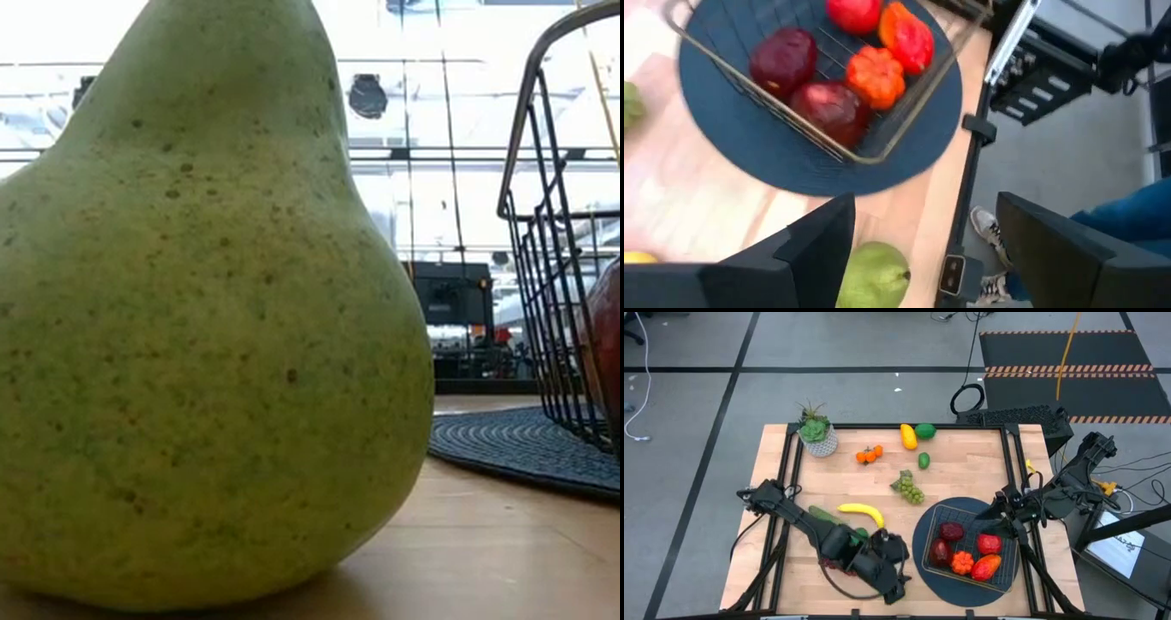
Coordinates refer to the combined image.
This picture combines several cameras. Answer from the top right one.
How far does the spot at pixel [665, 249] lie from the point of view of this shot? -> 10.7 inches.
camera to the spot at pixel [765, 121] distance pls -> 13.2 inches.
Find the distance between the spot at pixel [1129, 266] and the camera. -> 2.0 inches.
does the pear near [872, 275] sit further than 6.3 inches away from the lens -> Yes.
